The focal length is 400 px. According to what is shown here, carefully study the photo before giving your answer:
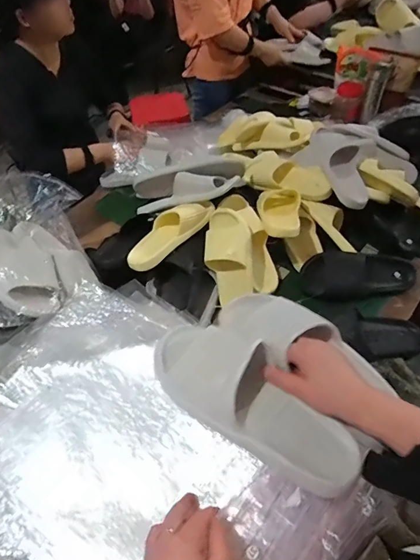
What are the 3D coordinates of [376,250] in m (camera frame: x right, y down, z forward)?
(0.457, -0.081, 1.097)

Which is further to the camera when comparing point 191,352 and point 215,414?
point 191,352

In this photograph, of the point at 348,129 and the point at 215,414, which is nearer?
the point at 215,414

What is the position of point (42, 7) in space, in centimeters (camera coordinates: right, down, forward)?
(-46.4, -75.7, 109.8)

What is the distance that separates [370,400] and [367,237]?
764mm

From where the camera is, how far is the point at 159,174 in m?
1.038

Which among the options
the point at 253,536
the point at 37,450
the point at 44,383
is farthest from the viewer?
the point at 44,383

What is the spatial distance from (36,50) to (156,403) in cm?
122.9

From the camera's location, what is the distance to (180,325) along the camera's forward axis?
23.37 inches

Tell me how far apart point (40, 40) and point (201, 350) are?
46.95 inches

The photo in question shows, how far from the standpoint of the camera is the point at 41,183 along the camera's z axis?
3.003ft

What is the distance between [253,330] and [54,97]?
1137 mm

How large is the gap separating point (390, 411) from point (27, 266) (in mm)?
697

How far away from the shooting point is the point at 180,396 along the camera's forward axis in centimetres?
49.5

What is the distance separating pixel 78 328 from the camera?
619 mm

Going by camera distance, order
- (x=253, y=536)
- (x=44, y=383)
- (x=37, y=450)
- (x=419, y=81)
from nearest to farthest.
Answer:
(x=253, y=536), (x=37, y=450), (x=44, y=383), (x=419, y=81)

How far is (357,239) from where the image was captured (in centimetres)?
113.3

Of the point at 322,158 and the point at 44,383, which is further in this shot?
the point at 322,158

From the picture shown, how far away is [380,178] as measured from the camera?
105.2 centimetres

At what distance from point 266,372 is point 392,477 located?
0.592 ft

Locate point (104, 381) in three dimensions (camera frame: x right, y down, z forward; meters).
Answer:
(-0.150, 0.145, 0.564)

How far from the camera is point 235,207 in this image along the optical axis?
101.2cm

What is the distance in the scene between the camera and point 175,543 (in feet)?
1.226
